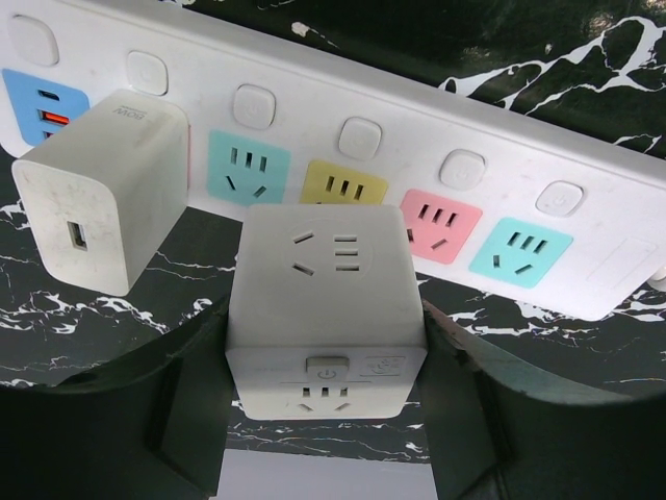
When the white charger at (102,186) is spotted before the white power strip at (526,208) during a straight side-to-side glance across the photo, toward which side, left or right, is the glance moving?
Right.

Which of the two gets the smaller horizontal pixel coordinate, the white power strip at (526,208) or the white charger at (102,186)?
The white charger.

